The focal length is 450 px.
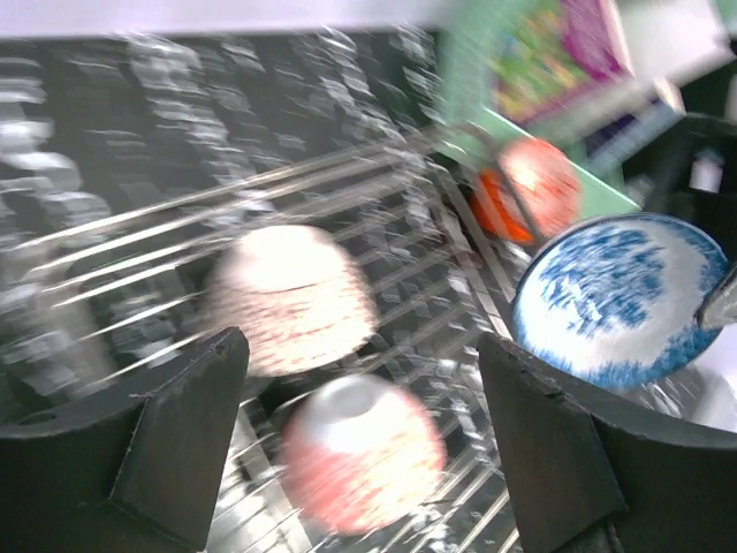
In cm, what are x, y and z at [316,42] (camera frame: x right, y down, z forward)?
(-6.3, -27.9, 52.1)

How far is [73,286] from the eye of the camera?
323 millimetres

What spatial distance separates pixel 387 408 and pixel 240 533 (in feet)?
0.512

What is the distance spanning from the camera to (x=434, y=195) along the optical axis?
0.549 m

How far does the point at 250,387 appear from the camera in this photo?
0.368 metres

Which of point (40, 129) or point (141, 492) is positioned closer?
point (141, 492)

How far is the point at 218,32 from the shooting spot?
454mm

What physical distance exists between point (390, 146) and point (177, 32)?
0.816 ft

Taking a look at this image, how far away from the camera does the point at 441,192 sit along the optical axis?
557mm

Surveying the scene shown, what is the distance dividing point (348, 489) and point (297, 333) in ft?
0.329

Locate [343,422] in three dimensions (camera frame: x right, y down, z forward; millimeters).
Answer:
(-17, 89, 283)

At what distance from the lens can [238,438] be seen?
13.84 inches

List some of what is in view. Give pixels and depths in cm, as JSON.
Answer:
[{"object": "blue bowl", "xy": [628, 300], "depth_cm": 28.0}, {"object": "orange bowl", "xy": [536, 186], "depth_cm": 57.4}]

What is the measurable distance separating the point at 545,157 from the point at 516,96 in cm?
8.2

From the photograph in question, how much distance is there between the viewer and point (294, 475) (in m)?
0.291

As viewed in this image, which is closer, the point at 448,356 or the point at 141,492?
the point at 141,492

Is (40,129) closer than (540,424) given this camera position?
No

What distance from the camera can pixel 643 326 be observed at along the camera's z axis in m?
0.279
